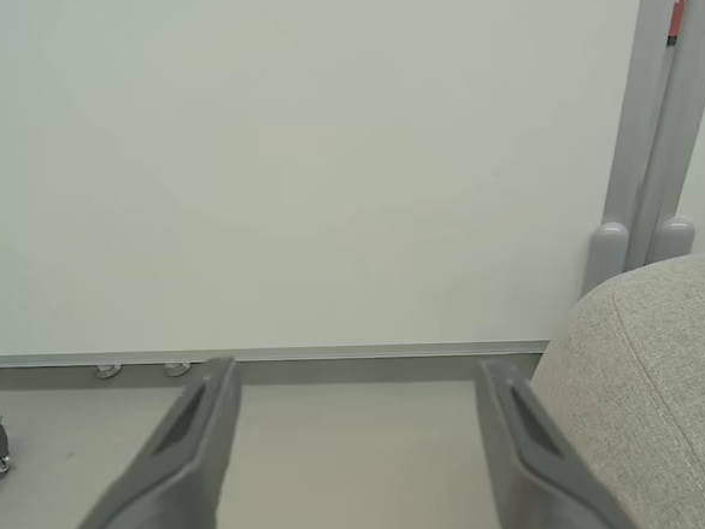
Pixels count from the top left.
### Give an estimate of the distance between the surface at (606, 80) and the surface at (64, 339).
0.731 m

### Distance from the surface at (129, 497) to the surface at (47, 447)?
0.836 m

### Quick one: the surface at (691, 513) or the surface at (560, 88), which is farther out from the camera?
The surface at (560, 88)

